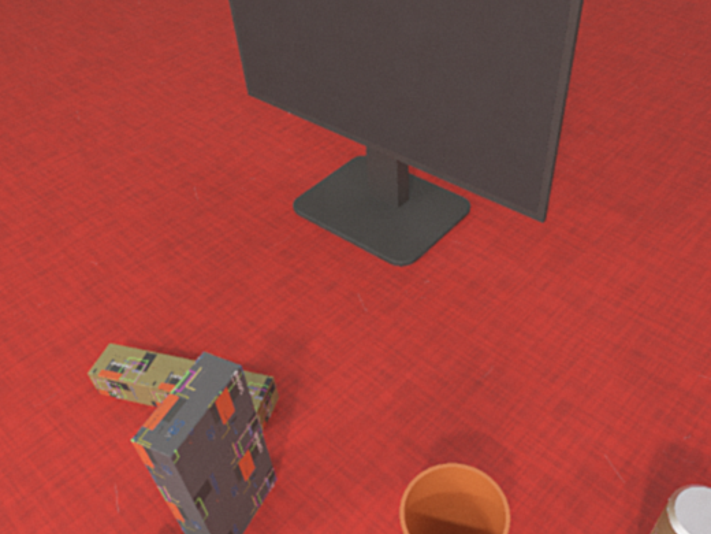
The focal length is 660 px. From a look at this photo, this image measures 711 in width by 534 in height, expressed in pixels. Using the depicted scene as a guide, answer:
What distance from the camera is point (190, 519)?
22.14 inches

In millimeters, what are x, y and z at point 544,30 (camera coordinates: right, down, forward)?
(180, -223, 628)

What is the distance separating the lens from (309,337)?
2.616ft

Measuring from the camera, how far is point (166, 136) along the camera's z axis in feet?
3.76

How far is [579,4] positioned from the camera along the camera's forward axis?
0.59 m

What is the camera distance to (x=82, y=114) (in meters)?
1.22

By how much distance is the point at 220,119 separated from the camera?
46.17 inches

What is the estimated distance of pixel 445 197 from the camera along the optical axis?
0.96 metres

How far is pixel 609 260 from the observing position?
0.85m

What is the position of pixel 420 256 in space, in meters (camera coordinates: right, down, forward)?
(0.087, -0.013, 0.879)

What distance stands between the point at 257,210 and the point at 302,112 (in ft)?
0.51

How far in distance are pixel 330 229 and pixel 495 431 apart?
0.38 metres

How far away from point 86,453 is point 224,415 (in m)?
0.26

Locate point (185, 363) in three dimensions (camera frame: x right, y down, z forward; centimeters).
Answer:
(-18.5, 10.6, 73.2)

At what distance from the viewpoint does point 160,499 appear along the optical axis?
2.162 feet
